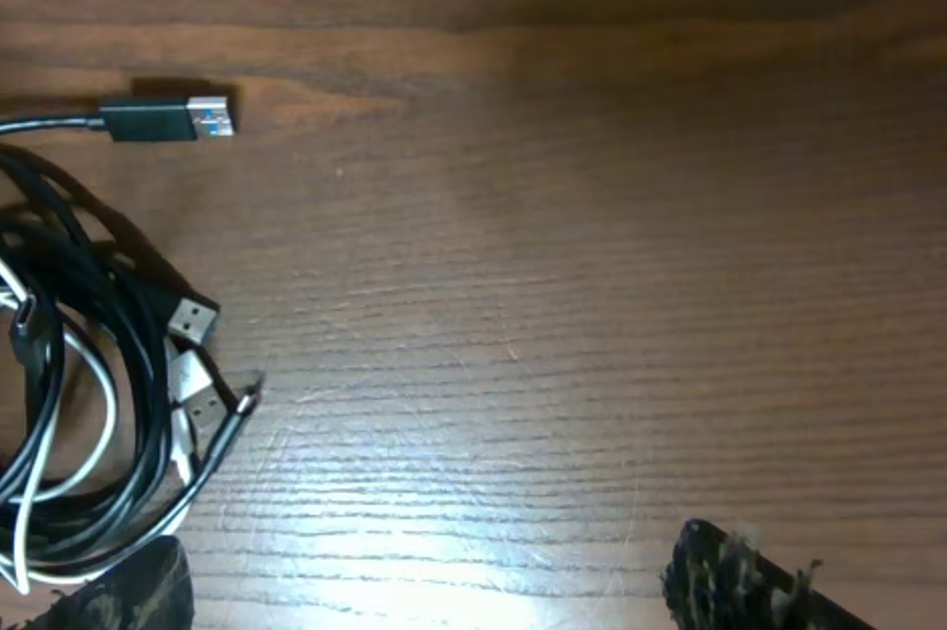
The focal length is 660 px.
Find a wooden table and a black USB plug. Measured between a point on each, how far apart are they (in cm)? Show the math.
Wooden table: at (685, 241), depth ≈ 20.3 cm
Black USB plug: at (168, 116), depth ≈ 20.8 cm
Offset in the image plane ≈ 16.8 cm
Depth offset = 20.8 − 20.3 = 0.5 cm
Total distance = √(offset in the image plane² + depth offset²) = √(16.8² + 0.5²) = 16.8 cm
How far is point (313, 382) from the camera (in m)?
0.224
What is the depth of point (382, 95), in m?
0.205
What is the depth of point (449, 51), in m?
0.201
